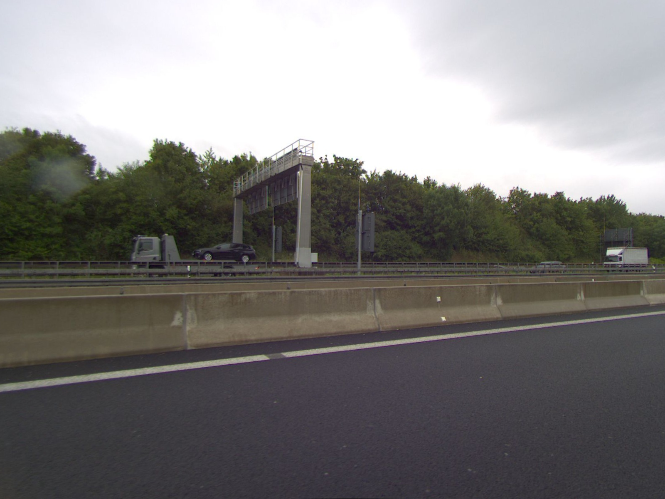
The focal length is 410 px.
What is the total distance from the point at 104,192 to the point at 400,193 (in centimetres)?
3584

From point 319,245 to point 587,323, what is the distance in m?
42.5

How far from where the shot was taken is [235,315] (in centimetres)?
676

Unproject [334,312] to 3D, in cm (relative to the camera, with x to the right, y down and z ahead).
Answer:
(5, 113, 762)

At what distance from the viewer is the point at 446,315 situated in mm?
8720

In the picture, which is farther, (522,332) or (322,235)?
(322,235)

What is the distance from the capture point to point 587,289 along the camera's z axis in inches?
458

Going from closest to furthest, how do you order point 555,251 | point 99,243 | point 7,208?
point 7,208 → point 99,243 → point 555,251

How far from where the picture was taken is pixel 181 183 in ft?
137

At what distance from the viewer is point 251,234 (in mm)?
45325

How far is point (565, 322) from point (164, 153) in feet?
138

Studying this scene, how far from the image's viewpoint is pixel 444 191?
54612 millimetres

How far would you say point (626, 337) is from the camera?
284 inches

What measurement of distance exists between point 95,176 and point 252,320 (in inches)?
1703

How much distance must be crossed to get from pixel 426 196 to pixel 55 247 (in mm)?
42094

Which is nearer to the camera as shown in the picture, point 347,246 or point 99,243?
point 99,243

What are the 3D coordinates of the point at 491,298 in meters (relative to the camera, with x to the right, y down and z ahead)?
(3.81, 1.13, 9.63)

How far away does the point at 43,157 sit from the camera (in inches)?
1628

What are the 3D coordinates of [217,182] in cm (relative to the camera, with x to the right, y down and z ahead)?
(-1365, -767, 4969)

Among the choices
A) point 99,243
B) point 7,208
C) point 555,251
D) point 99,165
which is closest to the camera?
point 7,208

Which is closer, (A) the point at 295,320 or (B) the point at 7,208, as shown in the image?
(A) the point at 295,320

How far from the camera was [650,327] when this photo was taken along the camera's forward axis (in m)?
8.37

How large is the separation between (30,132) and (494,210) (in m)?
59.9
